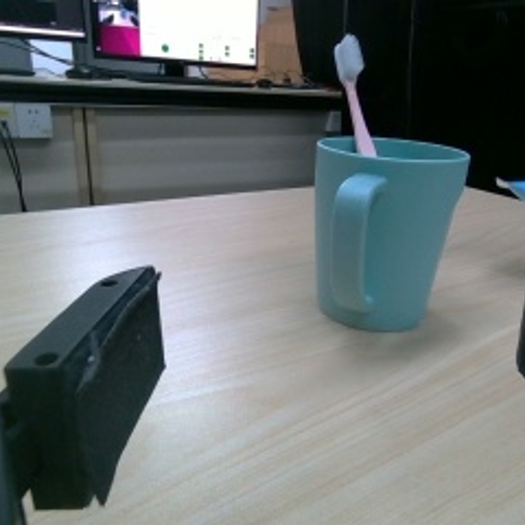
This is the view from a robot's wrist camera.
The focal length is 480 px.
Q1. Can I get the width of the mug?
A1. About 7.1 centimetres, judging by the image.

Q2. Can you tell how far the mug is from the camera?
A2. Roughly 24.6 centimetres.

